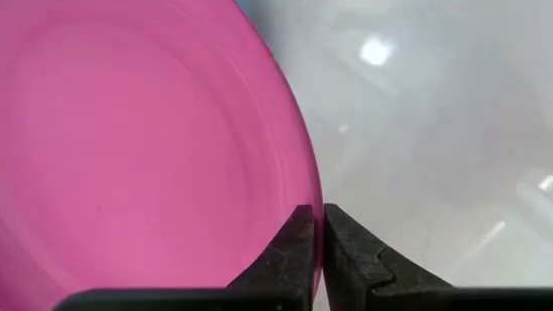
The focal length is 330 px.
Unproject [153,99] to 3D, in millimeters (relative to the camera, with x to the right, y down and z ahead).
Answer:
(-51, -23, 140)

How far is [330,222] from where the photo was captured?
87 mm

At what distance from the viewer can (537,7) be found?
7.60 inches

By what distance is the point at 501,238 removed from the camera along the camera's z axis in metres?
0.22

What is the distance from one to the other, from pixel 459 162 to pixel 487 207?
1.43 inches

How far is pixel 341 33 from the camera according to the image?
29.7cm

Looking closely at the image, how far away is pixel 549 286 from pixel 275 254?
0.741 ft

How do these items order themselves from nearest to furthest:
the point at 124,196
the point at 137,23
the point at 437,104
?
the point at 137,23 < the point at 124,196 < the point at 437,104

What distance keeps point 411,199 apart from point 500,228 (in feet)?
0.21

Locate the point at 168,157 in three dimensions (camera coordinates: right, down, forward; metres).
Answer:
(-0.047, 0.001, 0.145)

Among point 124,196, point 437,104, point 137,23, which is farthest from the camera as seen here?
point 437,104

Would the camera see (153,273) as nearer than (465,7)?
Yes

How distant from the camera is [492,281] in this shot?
0.22m

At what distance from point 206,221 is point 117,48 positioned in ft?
0.26

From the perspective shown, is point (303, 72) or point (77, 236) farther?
point (303, 72)

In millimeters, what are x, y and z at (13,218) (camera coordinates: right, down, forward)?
(-136, 33, 174)

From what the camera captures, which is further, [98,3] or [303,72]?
[303,72]

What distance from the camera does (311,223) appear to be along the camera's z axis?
8.6 cm

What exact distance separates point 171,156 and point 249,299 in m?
0.12

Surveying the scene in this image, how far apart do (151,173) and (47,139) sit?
5.9 centimetres

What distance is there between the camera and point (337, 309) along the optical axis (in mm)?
82

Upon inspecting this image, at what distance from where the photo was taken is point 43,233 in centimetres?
17.5

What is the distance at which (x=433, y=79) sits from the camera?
0.793ft
